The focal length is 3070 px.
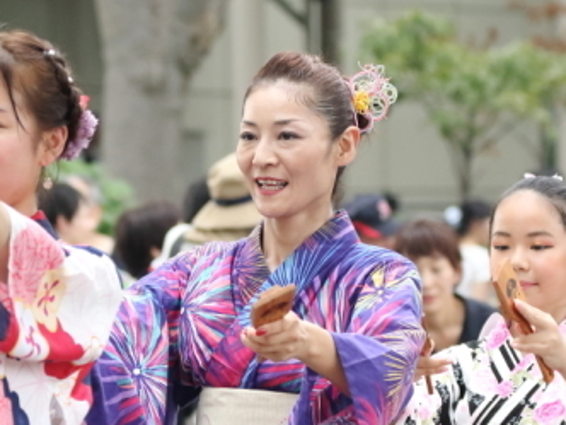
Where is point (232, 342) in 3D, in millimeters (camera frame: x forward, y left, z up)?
(6331, 104, -268)

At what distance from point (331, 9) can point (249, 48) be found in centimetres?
411

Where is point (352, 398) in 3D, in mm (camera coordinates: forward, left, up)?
(5778, -130, -350)

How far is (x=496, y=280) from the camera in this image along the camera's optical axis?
647cm

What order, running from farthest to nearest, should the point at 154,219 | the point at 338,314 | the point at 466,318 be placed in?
the point at 154,219 → the point at 466,318 → the point at 338,314

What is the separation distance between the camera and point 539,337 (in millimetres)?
6515

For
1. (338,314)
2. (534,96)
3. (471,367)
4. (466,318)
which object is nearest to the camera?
(338,314)

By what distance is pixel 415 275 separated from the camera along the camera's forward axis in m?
6.25

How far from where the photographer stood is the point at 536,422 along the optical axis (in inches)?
282

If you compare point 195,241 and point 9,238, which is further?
point 195,241

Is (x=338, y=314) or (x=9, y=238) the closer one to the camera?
(x=9, y=238)

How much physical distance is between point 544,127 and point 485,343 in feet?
127

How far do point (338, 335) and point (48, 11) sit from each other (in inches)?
1530

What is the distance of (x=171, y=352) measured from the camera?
21.7 feet

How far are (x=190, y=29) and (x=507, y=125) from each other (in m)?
22.2

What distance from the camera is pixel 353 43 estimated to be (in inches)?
1927

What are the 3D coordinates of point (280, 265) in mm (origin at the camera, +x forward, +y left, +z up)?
(6449, 5, -111)

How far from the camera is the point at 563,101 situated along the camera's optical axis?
40.2 m

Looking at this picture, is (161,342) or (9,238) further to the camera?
(161,342)

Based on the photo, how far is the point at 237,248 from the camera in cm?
669

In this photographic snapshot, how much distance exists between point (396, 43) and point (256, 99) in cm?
3469

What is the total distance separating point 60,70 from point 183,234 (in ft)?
18.1

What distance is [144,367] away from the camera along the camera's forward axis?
251 inches
